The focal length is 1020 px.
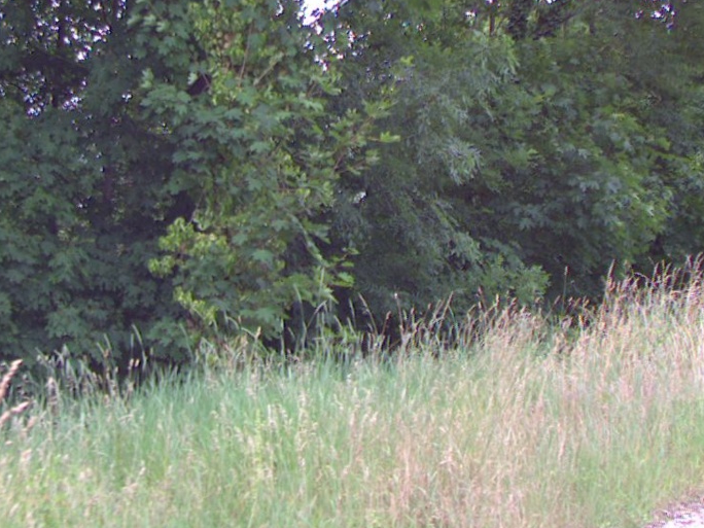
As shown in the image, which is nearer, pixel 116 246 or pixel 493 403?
pixel 493 403

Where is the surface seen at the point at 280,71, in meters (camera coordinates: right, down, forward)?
(-0.60, -1.53, 8.42)

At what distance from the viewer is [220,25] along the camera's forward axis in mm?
8380

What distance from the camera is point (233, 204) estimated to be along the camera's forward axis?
826 cm

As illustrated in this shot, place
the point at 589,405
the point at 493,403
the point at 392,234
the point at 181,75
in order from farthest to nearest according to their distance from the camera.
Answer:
1. the point at 392,234
2. the point at 181,75
3. the point at 493,403
4. the point at 589,405

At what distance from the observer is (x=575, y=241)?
16.1m

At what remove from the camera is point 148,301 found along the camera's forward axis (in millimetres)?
10564

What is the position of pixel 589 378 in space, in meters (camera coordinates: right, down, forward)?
(1.35, 0.64, 6.38)

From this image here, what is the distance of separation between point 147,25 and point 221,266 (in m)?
1.95

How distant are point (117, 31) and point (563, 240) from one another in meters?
8.00

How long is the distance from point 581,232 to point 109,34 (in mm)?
7418

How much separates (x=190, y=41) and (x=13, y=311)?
13.0 feet

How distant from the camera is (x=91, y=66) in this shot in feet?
29.9

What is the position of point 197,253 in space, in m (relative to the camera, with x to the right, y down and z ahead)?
(-1.26, -0.08, 8.21)

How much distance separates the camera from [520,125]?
13058 millimetres

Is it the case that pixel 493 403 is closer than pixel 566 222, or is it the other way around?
pixel 493 403

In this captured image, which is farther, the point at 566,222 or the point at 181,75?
the point at 566,222

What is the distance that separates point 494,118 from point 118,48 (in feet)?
22.1

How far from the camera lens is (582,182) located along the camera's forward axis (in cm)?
1450

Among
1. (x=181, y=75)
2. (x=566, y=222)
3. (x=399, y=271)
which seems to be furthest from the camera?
(x=566, y=222)

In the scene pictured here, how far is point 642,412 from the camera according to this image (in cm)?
632

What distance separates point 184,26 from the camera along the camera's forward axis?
26.1ft

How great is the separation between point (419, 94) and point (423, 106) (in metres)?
0.27
